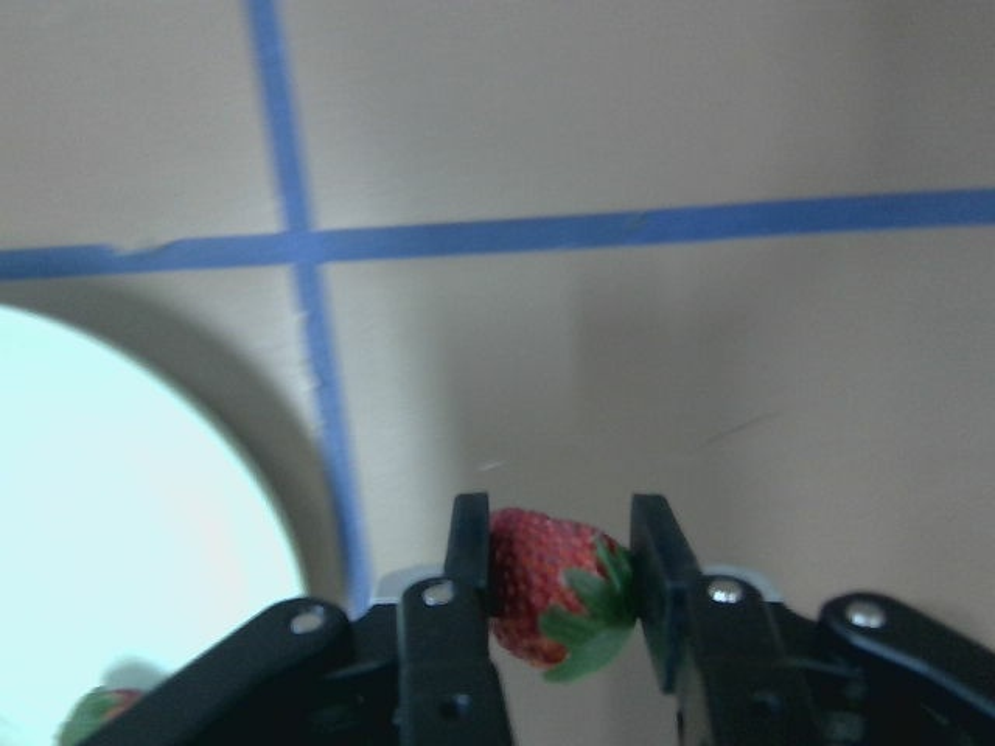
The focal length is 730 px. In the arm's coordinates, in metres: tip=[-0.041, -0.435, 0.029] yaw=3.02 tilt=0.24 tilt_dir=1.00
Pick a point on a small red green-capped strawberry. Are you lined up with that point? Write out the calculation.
Small red green-capped strawberry: at (87, 723)
Spot straight below the gripper: (573, 422)
Gap right in the picture ~ -0.161 m
Gap up in the picture ~ -0.103 m
Picture right, in the arm's axes = (cos(yaw), sin(yaw)) = (cos(3.02), sin(3.02)) = (-0.993, 0.121)
Picture up, in the arm's axes = (-sin(yaw), cos(yaw)) = (-0.121, -0.993)
Move = gap right * picture right + gap up * picture up = -0.161 * (-0.993, 0.121) + (-0.103) * (-0.121, -0.993) = (0.172, 0.083) m
Goal = tip + move = (-0.041, -0.435) + (0.172, 0.083) = (0.131, -0.352) m
Distance to move = sqrt(0.172**2 + 0.083**2) = 0.191 m
Lined up (within 0.02 m)? 0.191 >= 0.02, so no
